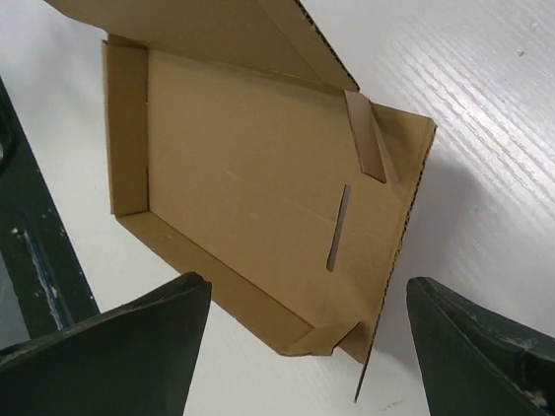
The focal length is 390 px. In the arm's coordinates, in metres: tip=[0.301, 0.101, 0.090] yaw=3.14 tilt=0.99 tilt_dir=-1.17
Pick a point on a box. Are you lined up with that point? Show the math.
Box: at (259, 173)
Spot straight below the gripper: (366, 270)
Gap right in the picture: about -0.072 m
Gap up in the picture: about 0.057 m
Picture right, in the arm's axes = (cos(yaw), sin(yaw)) = (cos(3.14), sin(3.14)) = (-1.000, 0.002)
Picture up, in the arm's axes = (-sin(yaw), cos(yaw)) = (-0.002, -1.000)
Move = gap right * picture right + gap up * picture up = -0.072 * (-1.000, 0.002) + 0.057 * (-0.002, -1.000) = (0.072, -0.057) m
New position = tip + move = (0.301, 0.101) + (0.072, -0.057) = (0.373, 0.044) m
Distance to move = sqrt(0.072^2 + (-0.057)^2) = 0.092 m
Lined up (within 0.02 m)? 0.092 >= 0.02, so no
